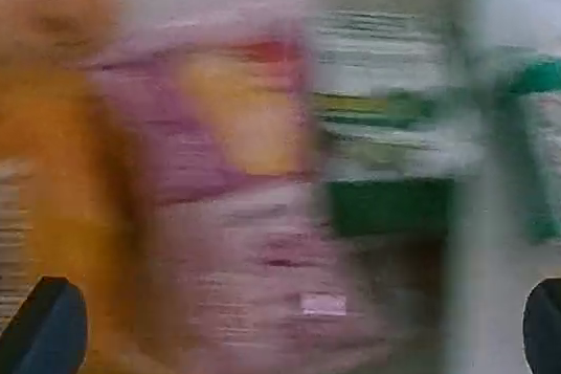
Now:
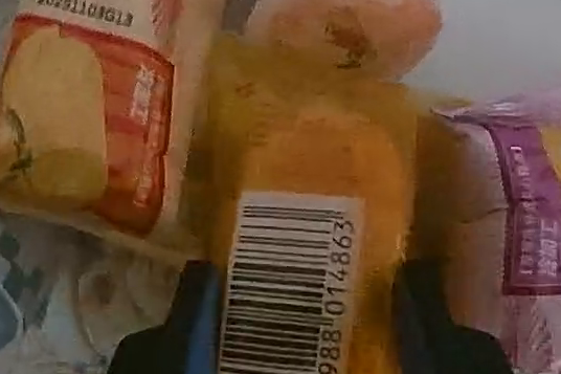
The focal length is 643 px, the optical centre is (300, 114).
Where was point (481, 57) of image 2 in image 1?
[207, 10]
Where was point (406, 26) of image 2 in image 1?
[82, 1]
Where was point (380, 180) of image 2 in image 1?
[42, 112]
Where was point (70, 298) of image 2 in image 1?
out of view
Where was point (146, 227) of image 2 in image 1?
out of view
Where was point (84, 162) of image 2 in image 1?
out of view
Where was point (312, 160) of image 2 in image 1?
out of view
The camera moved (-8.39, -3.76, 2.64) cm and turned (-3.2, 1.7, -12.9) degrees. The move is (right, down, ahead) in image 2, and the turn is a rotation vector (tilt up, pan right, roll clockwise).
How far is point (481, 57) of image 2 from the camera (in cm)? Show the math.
Same point in image 1: (207, 10)
Lens distortion: too large to triangulate
Estimated depth ≈ 19.0 cm
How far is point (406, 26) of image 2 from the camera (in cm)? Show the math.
Same point in image 1: (82, 1)
Lens distortion: too large to triangulate
Estimated depth ≈ 15.3 cm
